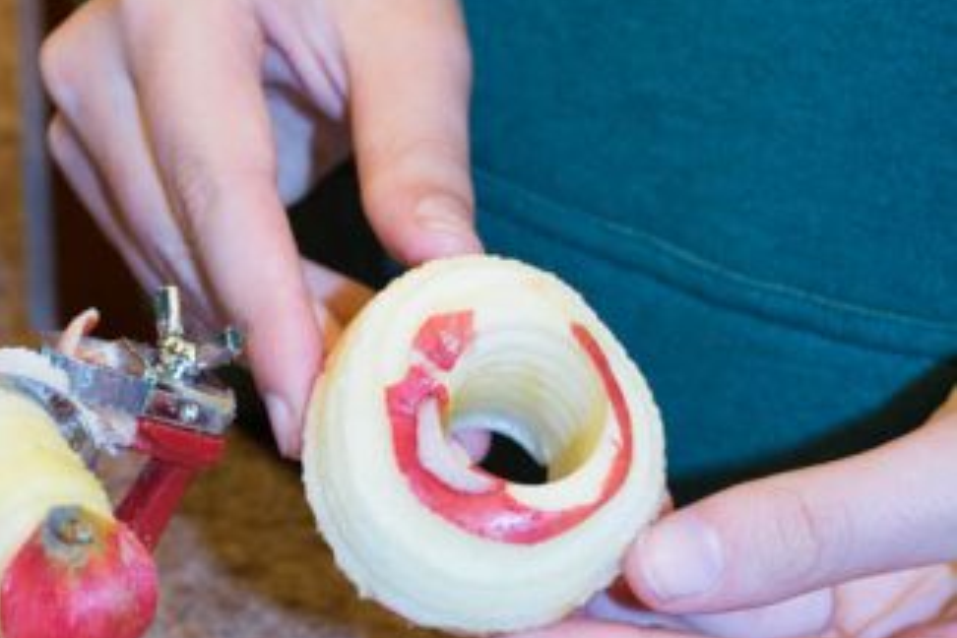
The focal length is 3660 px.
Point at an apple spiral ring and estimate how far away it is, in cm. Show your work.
Pixel: (432, 474)
Endpoints: (465, 258), (494, 633)
Span in the image = sqrt((494 - 465)^2 + (633 - 258)^2) = 376 px
Real span: about 7.1 cm
Depth = focal length * real span / span in the image = 3660 * 7.1 / 376 = 69.1 cm
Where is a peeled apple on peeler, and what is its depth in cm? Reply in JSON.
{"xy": [25, 515], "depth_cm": 60.2}
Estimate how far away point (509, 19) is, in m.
0.875
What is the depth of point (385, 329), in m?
0.698
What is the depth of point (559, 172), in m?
0.876
